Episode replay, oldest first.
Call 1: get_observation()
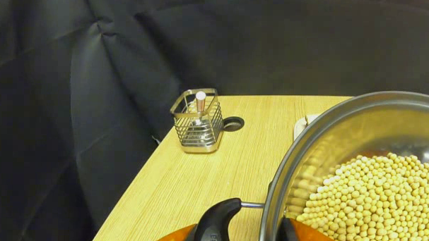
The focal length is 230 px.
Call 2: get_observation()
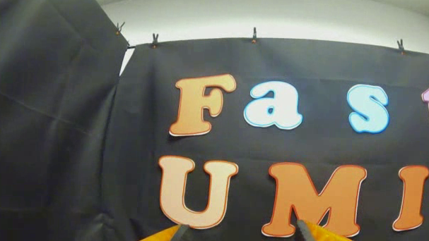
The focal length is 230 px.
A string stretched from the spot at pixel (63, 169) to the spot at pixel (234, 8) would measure 123 cm.
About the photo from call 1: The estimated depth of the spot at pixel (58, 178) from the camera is 53 cm.
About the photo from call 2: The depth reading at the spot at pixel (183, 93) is 74 cm.
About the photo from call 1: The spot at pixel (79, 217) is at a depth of 59 cm.
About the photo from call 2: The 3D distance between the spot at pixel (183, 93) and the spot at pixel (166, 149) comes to 22 cm.
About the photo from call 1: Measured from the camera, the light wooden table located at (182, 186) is 36 cm away.
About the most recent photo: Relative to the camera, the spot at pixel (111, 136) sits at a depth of 73 cm.
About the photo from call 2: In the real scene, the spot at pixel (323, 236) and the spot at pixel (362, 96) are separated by 64 cm, point to point.
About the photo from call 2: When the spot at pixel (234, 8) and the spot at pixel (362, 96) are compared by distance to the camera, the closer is the spot at pixel (362, 96).
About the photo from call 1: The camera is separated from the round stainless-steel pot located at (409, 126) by 17 cm.
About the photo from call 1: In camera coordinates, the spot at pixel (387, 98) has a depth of 16 cm.
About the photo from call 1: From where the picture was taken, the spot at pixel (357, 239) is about 13 cm away.
